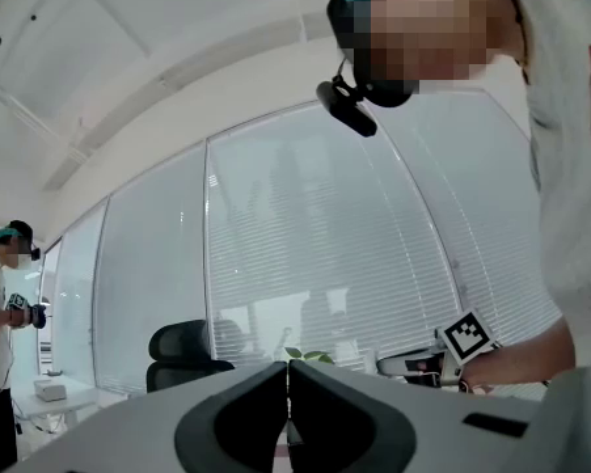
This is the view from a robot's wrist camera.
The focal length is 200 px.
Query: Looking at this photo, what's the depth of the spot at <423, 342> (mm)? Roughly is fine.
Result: Approximately 626 millimetres
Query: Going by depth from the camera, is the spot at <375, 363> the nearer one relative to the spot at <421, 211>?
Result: Yes
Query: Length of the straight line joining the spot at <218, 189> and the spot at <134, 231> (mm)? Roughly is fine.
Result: Approximately 698 millimetres
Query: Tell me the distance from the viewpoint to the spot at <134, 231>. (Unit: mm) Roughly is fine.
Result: Approximately 1148 millimetres
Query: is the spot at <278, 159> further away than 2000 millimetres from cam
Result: No
